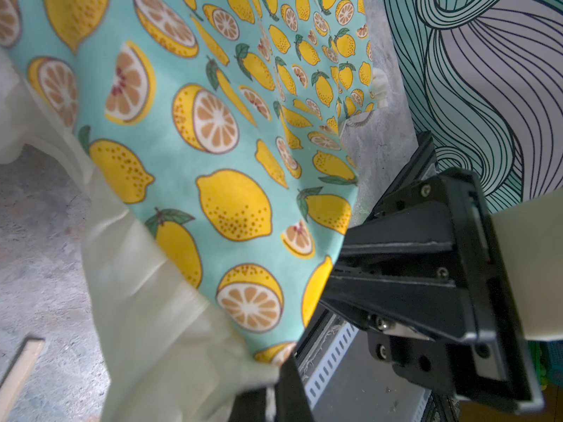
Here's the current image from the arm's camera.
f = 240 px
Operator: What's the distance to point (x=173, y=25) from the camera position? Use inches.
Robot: 2.9 inches
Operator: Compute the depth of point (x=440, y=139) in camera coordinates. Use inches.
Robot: 22.3 inches
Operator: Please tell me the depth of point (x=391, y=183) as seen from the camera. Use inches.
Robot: 18.2 inches
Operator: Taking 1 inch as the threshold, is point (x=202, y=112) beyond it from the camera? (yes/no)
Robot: Yes
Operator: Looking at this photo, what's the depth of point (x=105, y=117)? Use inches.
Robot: 2.7 inches
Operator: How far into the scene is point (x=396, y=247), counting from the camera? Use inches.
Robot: 4.5 inches
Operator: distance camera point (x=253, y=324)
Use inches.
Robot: 3.0 inches
